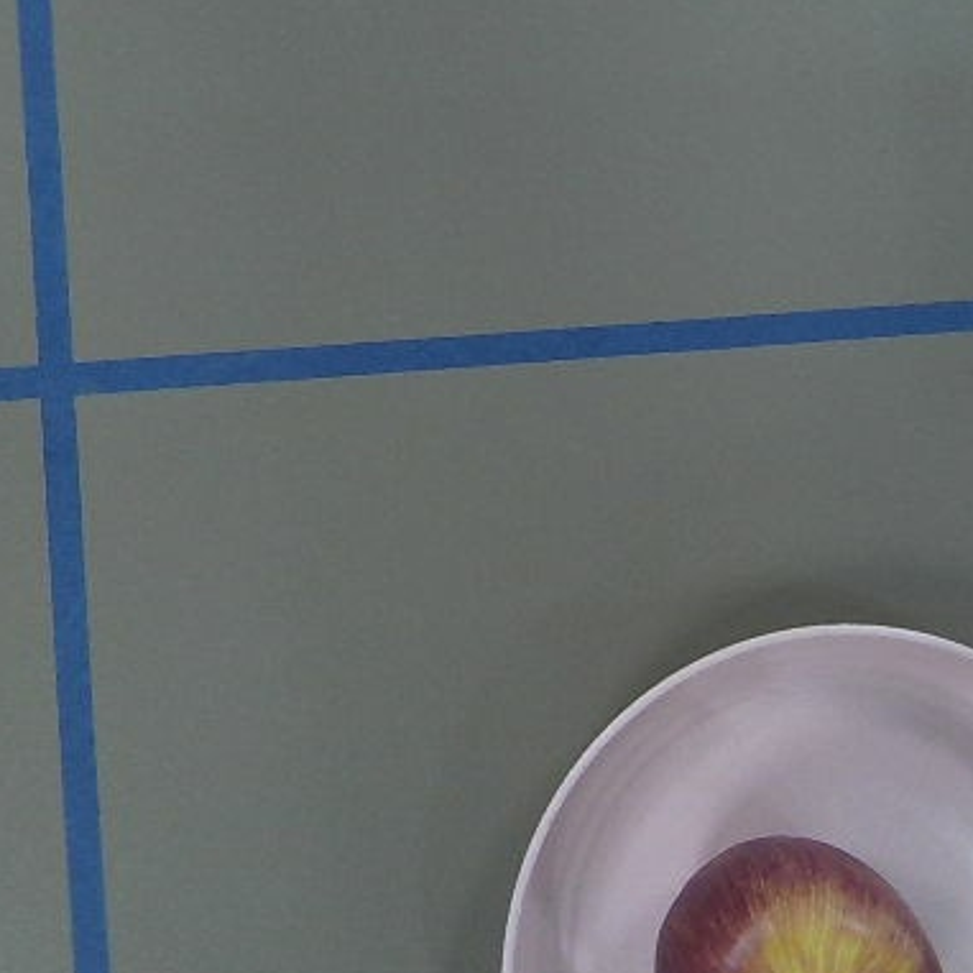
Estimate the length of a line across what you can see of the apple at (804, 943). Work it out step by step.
True span ≈ 7.1 cm
Edge pixels: (657, 943), (928, 943)
Span in the image = 928 - 657 = 271 px
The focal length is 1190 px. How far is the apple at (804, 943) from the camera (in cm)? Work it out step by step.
Depth = focal length * true span / span in the image = 1190 * 7.1 / 271 = 31.2 cm
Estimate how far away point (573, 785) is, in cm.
34.4
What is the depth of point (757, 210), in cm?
38.3
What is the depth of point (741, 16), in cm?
38.6
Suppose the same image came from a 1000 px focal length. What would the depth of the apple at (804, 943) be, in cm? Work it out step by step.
Depth = focal length * true span / span in the image = 1000 * 7.1 / 271 = 26.2 cm
